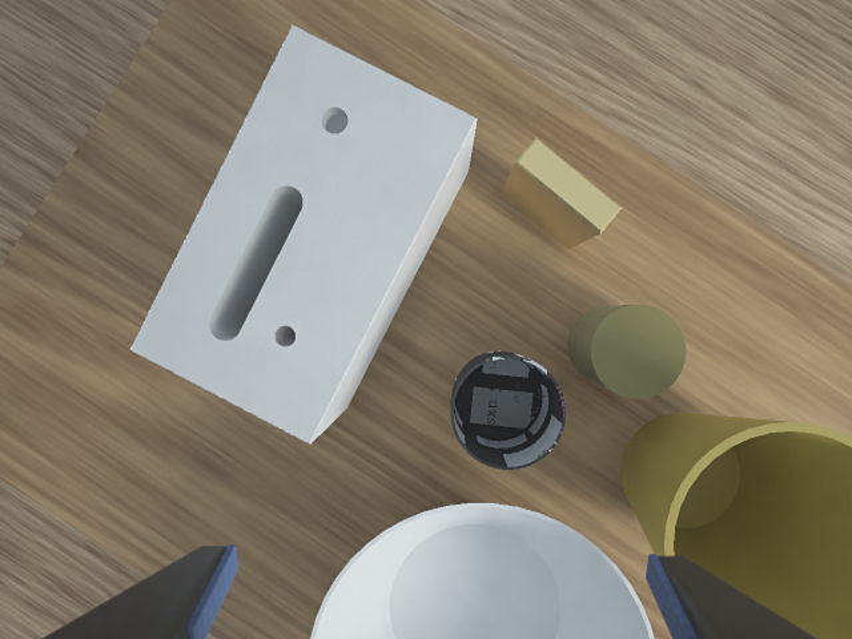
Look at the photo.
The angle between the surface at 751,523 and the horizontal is 82°.
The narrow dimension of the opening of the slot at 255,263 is 1.2 centimetres.
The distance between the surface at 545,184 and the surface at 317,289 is 9.3 centimetres.
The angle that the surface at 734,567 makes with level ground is 82°.
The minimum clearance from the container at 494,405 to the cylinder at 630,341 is 1.6 centimetres.
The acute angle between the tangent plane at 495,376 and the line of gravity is 90°.
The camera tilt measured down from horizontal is 88°.
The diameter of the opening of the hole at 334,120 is 0.9 centimetres.
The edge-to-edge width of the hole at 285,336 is 0.7 centimetres.
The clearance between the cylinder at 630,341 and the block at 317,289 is 7.8 centimetres.
